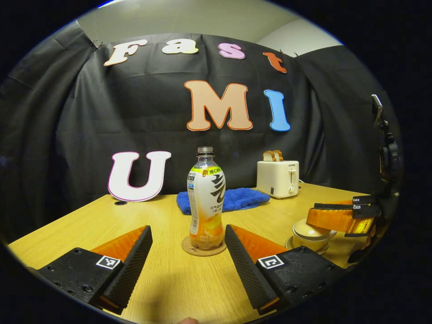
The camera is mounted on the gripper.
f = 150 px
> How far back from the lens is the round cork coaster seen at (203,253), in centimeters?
20.3
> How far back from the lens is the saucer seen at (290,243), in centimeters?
19.9
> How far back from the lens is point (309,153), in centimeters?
81.1
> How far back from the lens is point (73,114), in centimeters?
42.8
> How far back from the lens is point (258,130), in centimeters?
78.1
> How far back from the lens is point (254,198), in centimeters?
45.8
